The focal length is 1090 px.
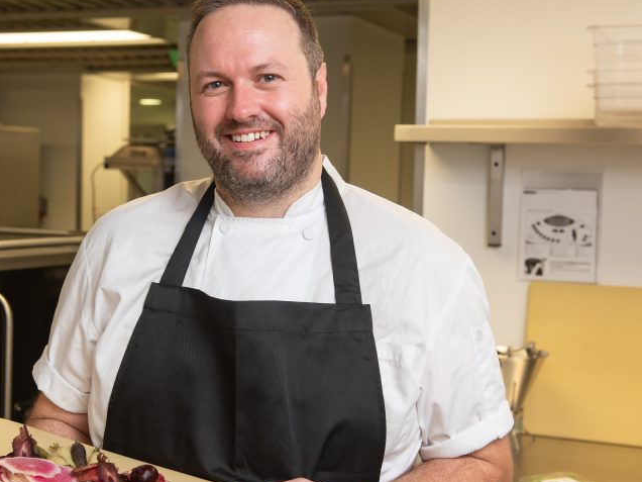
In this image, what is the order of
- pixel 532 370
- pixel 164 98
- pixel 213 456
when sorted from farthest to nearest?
pixel 164 98
pixel 532 370
pixel 213 456

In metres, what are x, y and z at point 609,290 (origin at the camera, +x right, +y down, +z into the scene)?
(0.69, 0.12, 2.67)

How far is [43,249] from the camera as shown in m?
3.27

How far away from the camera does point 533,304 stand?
2.72 m

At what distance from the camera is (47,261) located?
10.2 ft

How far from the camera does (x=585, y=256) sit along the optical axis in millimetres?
2693

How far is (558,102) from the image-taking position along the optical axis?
267 centimetres

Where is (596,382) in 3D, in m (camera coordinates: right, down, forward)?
(0.66, 0.34, 2.67)

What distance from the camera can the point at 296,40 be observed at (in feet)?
5.22

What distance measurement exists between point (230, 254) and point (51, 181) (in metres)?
5.96

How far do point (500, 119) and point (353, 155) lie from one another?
6.04 ft

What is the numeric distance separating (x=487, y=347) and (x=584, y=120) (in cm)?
117

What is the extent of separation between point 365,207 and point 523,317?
3.84ft

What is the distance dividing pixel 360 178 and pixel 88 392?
2.99 m

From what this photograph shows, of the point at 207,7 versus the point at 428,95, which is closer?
the point at 207,7

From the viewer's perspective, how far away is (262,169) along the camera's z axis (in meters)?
1.57

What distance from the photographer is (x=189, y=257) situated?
5.48 ft

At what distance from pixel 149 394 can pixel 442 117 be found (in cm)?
142

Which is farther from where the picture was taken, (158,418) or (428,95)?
(428,95)

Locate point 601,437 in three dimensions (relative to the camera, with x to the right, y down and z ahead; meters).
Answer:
(0.67, 0.47, 2.66)

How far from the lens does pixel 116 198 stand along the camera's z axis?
755 cm

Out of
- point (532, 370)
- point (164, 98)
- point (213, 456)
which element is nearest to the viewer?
point (213, 456)

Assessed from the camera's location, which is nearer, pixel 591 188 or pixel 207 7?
pixel 207 7
